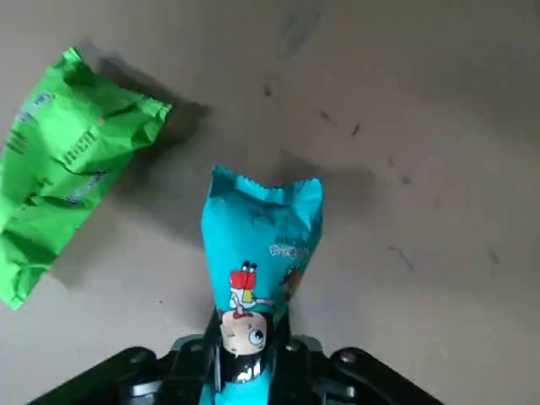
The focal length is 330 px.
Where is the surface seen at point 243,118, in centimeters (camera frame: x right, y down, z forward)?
(-1.6, -4.8, 18.4)

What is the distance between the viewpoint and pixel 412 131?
7.66 inches

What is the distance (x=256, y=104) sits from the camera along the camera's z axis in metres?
0.18

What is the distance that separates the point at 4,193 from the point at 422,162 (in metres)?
0.21

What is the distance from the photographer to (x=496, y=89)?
0.20 metres

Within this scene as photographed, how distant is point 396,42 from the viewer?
19.3 cm

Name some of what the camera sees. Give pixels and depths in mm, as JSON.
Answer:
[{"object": "green chip bag", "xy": [67, 168], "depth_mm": 144}, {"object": "teal chip bag", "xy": [259, 254], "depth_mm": 117}]

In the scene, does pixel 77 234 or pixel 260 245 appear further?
pixel 77 234

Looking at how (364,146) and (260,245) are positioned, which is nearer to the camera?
(260,245)

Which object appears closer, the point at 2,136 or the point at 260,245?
the point at 260,245

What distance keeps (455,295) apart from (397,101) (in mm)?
123

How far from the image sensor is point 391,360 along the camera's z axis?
194mm

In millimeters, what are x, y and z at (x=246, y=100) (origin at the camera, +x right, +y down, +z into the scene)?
(-14, -58, 185)

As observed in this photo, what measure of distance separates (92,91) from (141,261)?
90 mm

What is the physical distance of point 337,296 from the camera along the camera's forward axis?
19.0 centimetres

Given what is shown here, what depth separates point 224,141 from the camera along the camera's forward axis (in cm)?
18.3

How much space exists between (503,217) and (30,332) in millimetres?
280

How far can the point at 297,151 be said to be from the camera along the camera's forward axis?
18.8 cm
